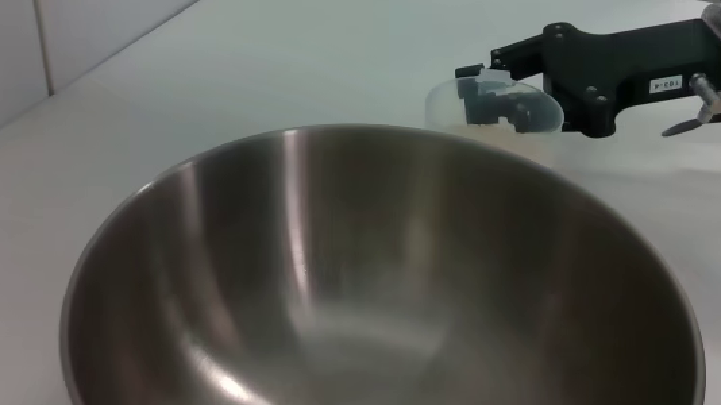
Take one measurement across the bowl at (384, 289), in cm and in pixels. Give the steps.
True size: about 22.2 cm
Edge pixels: (73, 274), (671, 274)
Size in the image = 671 - 73 = 598 px
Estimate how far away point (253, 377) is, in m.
0.370
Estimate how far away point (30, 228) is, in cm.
46.9
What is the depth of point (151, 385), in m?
0.333
